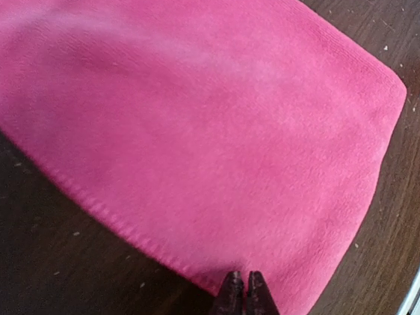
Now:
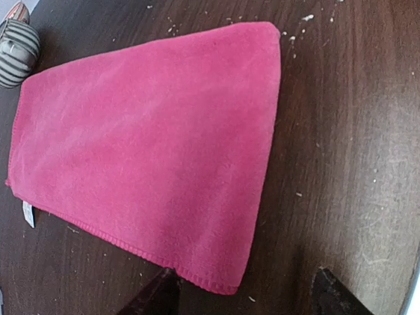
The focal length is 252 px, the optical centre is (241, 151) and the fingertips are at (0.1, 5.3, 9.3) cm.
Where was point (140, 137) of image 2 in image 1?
[249, 104]
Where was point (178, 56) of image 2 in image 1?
[321, 44]
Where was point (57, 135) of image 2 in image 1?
out of view
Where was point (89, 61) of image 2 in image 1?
out of view
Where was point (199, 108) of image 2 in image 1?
[325, 118]
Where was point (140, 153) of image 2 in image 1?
[232, 123]
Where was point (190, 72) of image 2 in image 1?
[323, 70]
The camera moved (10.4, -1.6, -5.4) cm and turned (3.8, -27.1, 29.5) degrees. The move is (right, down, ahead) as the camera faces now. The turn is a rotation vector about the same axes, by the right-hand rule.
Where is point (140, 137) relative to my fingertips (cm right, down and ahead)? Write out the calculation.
Same point in image 1: (249, 104)
Lens distortion: small
With the camera's turn undone = (249, 104) rotated by (-3.8, 27.1, -29.5) degrees = (349, 86)
Disparity in x = 349 - 140 = 209 px
Pixels from centre = 349 - 241 = 108 px
Depth = (focal length · move right - pixels from centre · move ahead) / disparity = (252 · 10.4 - 108 · (-5.4)) / 209 = (2620.8 - (-583.2)) / 209 = 3204 / 209 = 15.3 cm
Right of the camera ≈ -6.5 cm
Down from the camera ≈ -0.9 cm
From the fingertips = (right, down, depth) - fingertips = (-6.5, -0.9, 15.3) - (0.1, 5.3, 9.3) = (-6.6, -6.2, 6.0) cm
Is that point where the fingertips would close? no
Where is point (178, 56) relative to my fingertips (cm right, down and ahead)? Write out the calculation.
Same point in image 1: (321, 44)
Lens distortion: noticeable, but triangulation still works here
With the camera's turn undone = (321, 44) rotated by (-3.8, 27.1, -29.5) degrees = (392, -25)
Disparity in x = 392 - 178 = 214 px
Pixels from centre = 392 - 241 = 151 px
Depth = (focal length · move right - pixels from centre · move ahead) / disparity = (252 · 10.4 - 151 · (-5.4)) / 214 = (2620.8 - (-815.4)) / 214 = 3436.2 / 214 = 16.1 cm
Right of the camera ≈ -4.3 cm
Down from the camera ≈ -6.6 cm
From the fingertips = (right, down, depth) - fingertips = (-4.3, -6.6, 16.1) - (0.1, 5.3, 9.3) = (-4.4, -11.9, 6.8) cm
Is that point where the fingertips would close? no
